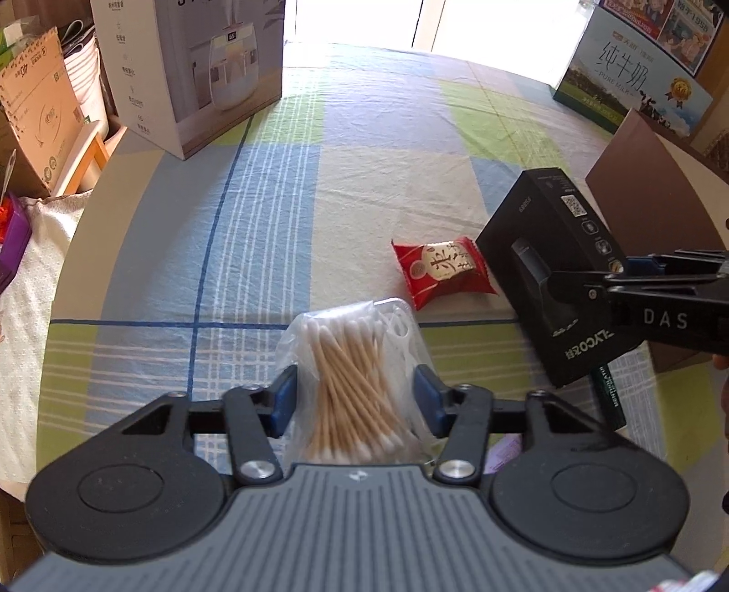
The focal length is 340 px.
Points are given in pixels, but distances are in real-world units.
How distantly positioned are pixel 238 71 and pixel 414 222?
0.675 feet

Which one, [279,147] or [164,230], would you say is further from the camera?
[279,147]

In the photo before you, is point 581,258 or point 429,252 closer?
point 581,258

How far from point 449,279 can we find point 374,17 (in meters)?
1.556

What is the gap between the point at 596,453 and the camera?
55mm

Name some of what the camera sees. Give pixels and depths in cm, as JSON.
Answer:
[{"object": "cotton swabs", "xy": [351, 369], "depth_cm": 13.9}, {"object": "snack packet", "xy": [444, 270], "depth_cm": 20.8}]

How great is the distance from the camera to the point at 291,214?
24.6cm

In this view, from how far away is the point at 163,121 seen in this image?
0.751 feet

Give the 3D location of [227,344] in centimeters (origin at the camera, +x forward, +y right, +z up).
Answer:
(19.5, -7.9, -3.3)

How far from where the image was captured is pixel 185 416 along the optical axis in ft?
0.253

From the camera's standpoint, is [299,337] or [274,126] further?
[274,126]

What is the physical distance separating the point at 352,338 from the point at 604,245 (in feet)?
0.532

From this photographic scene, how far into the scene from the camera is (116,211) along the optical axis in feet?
0.745

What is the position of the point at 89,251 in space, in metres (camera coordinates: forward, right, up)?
(0.207, -0.212, 0.030)

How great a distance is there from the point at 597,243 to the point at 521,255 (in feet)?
0.176

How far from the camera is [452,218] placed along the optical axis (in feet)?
0.873

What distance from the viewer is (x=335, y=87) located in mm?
346

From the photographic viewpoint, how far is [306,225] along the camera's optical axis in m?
0.243
